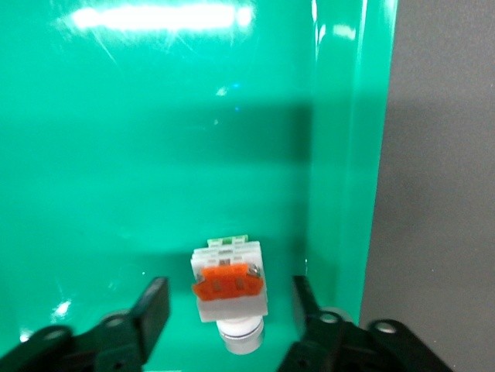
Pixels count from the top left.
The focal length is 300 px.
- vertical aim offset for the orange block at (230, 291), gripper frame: 11 mm up
